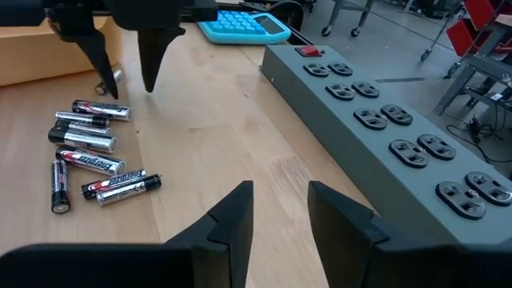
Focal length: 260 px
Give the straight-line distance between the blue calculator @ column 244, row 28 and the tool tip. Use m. About 0.384 m.
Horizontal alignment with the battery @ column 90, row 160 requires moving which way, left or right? Left.
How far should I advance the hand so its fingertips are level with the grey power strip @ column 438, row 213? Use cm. About 5.5 cm.
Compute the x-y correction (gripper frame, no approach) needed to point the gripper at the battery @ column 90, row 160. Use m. Left by 0.139 m, down by 0.024 m.
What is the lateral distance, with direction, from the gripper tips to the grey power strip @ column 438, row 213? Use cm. Right by 11.5 cm.
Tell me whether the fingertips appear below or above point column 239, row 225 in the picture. Above.
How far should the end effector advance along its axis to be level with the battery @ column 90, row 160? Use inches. About 3.3 in.
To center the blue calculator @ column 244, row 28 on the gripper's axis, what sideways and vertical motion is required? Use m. Left by 0.033 m, up by 0.087 m.
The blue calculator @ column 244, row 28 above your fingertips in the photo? Yes.
